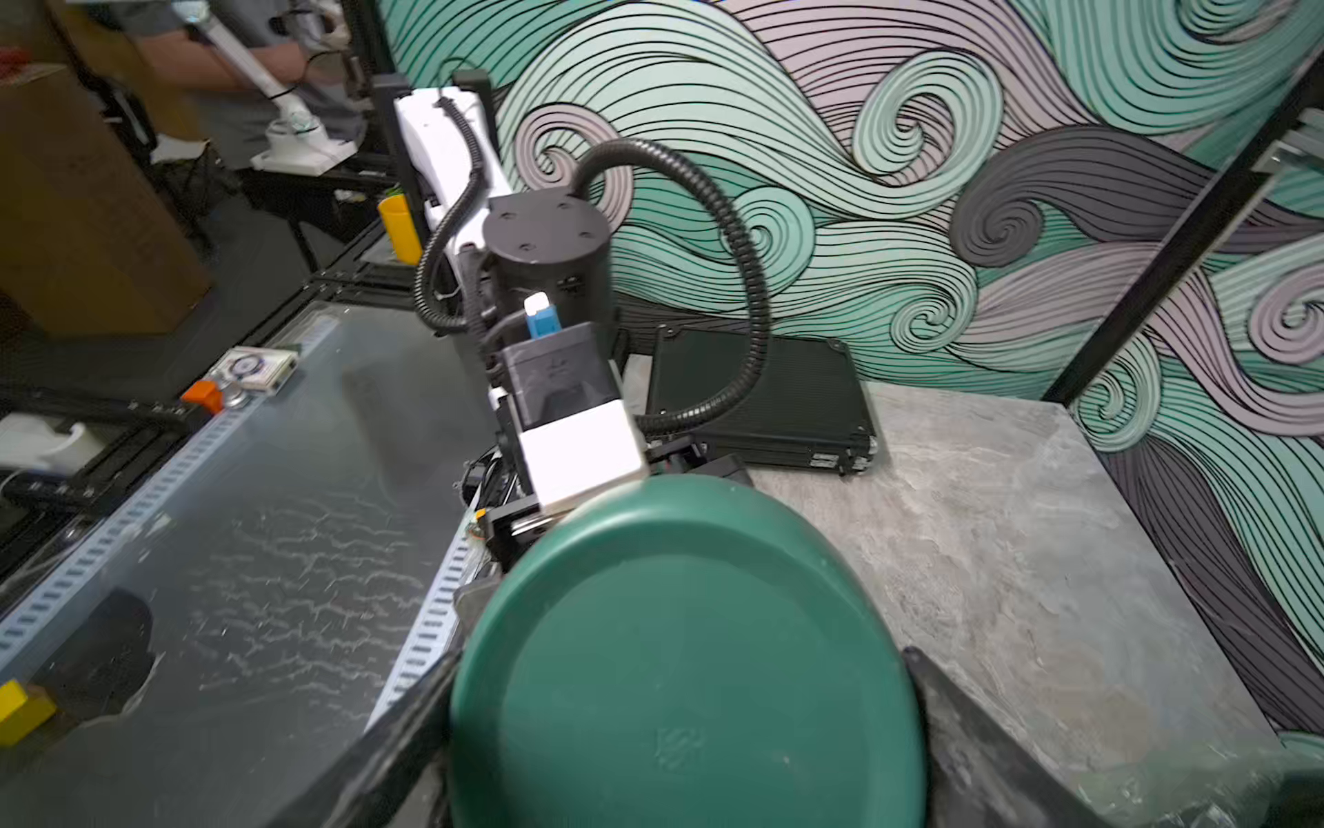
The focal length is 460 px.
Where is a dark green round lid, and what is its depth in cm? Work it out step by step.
Pixel: (683, 682)
Edge pixels: (466, 651), (896, 651)
Size in the image = 896 - 466 = 430 px
Physical size ≈ 7.2 cm
Depth = focal length * physical size / size in the image = 460 * 7.2 / 430 = 7.7 cm
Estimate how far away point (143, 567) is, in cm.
47.0
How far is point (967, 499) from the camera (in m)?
0.633
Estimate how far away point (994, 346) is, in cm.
72.6
